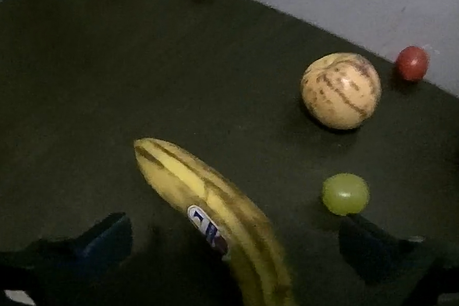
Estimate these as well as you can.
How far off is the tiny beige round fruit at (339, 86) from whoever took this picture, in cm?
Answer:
23 cm
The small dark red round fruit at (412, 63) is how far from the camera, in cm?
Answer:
29 cm
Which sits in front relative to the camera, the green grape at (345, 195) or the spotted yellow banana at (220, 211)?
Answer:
The spotted yellow banana
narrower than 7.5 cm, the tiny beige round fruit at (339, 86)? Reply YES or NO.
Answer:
YES
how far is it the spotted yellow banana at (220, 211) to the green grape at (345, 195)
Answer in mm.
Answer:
74 mm
